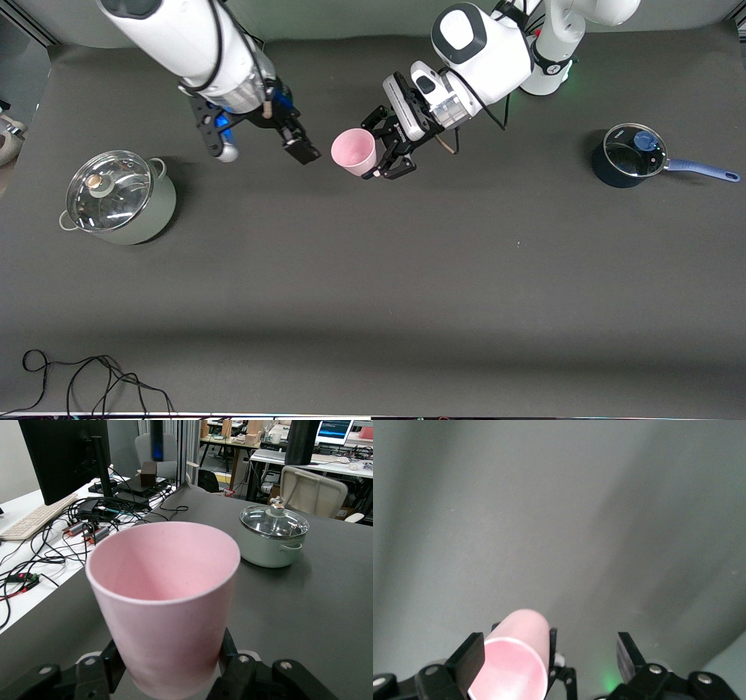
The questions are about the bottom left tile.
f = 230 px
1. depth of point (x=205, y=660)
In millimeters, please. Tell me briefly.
Measured from the camera, point (x=205, y=660) is 113 millimeters away.
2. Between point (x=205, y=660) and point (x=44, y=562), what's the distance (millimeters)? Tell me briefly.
The distance of point (x=205, y=660) from point (x=44, y=562) is about 841 millimeters.
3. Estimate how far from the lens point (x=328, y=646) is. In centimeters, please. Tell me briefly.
The depth of point (x=328, y=646) is 57.3 centimeters.
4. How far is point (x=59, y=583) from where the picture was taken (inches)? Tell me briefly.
Point (x=59, y=583) lies at roughly 27.9 inches from the camera.
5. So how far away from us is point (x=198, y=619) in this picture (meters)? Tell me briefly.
The camera is separated from point (x=198, y=619) by 0.086 meters.
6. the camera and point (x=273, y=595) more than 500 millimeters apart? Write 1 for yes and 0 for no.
1
